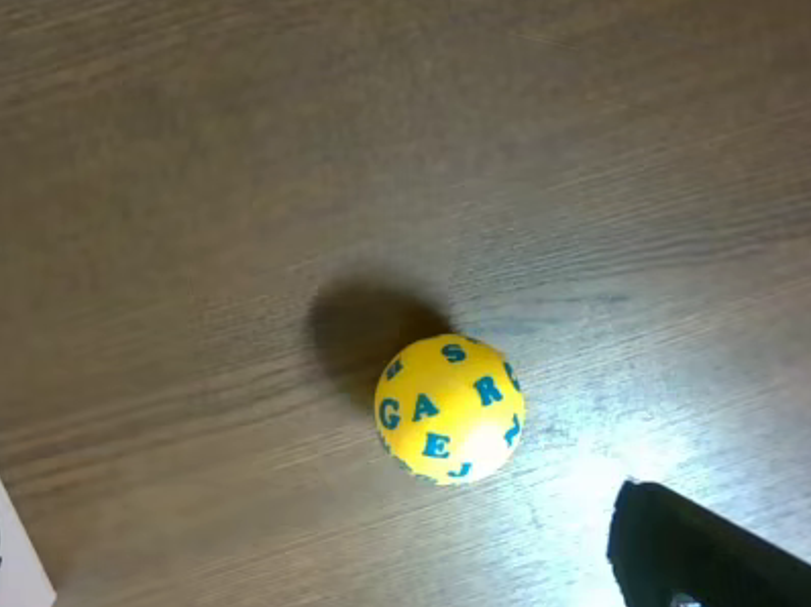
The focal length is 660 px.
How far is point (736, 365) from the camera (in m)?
0.34
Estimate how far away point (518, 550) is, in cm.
34.9
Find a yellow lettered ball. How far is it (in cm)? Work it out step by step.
Position in the image: (451, 404)
Edge pixels: (432, 339), (468, 482)
Size in pixels = √((468 - 432)² + (482 - 339)²) = 147 px
True size ≈ 6.0 cm
Depth = focal length · true size / size in pixels = 660 · 6.0 / 147 = 26.9 cm
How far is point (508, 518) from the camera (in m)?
0.34
